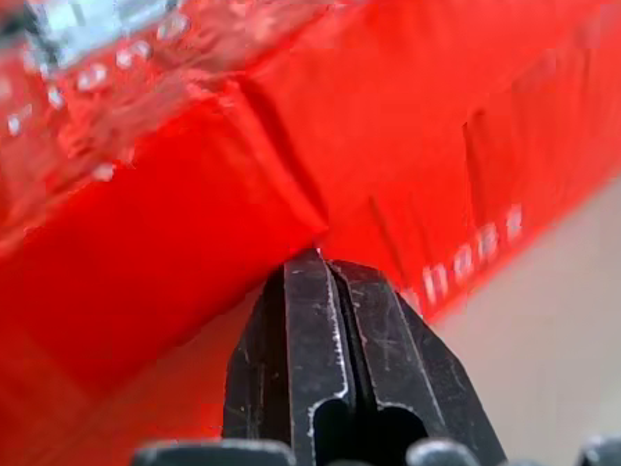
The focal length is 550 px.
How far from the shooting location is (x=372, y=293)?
80 mm

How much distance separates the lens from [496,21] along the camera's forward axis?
0.09 m

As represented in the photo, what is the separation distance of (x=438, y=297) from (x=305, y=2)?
82mm

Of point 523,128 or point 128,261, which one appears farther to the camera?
point 523,128

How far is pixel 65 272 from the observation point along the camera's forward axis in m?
0.07

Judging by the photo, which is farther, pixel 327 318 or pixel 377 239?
pixel 377 239

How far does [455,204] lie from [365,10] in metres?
0.05

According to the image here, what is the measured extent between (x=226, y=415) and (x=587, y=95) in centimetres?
9.8

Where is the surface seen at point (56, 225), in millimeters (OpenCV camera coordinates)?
(-34, -1, 71)

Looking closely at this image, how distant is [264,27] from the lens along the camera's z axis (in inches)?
3.31

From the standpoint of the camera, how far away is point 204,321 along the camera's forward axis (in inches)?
3.43

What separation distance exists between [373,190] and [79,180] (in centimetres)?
4.9

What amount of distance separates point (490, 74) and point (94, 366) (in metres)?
0.08

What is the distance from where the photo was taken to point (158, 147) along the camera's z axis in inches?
2.81

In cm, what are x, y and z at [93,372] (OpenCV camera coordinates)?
(-3.4, 2.2, 8.3)

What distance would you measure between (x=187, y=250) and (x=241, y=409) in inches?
1.03

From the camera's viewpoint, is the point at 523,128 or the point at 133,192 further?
the point at 523,128

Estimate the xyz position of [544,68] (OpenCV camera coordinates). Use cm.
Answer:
(4.3, -3.0, 10.4)

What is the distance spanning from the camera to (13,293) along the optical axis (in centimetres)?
7.3

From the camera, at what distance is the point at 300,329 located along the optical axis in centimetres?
7.1

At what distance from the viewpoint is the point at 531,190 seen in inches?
5.06
